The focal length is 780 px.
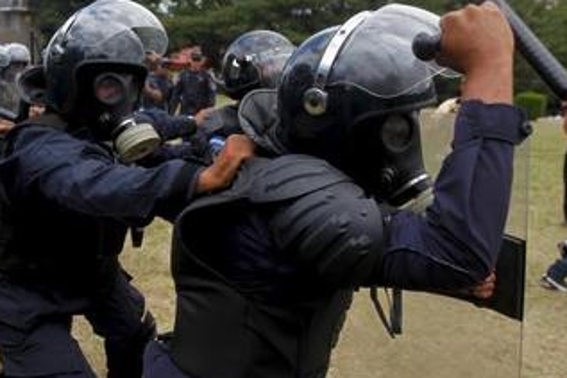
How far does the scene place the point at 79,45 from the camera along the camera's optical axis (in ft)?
8.70

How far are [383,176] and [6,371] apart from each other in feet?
5.55

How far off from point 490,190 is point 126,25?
1583 millimetres

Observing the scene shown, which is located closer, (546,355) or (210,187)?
(210,187)

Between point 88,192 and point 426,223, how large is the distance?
0.97m

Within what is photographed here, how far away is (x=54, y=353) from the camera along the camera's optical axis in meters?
2.78

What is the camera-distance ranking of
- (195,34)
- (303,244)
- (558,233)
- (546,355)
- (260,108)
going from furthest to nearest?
1. (195,34)
2. (558,233)
3. (546,355)
4. (260,108)
5. (303,244)

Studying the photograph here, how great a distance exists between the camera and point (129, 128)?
2388 mm

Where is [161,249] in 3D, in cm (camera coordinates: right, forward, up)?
(-131, 835, -66)

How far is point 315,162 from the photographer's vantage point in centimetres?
184

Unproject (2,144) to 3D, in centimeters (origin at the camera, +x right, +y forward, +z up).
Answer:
(-104, 280, 17)

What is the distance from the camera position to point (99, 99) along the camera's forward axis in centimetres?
269

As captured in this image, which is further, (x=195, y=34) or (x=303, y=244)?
(x=195, y=34)

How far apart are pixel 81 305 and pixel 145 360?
814 mm

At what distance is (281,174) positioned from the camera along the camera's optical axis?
1.80 meters

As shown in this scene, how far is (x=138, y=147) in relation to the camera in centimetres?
230

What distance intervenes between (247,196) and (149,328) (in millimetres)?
1840

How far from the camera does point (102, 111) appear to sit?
271cm

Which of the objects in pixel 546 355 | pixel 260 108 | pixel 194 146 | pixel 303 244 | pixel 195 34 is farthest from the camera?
pixel 195 34

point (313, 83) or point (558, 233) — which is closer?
point (313, 83)

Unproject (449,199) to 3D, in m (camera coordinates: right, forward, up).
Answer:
(0.34, 1.66, -0.02)

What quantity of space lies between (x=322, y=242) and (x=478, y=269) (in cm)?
32

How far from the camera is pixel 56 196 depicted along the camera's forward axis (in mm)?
2281
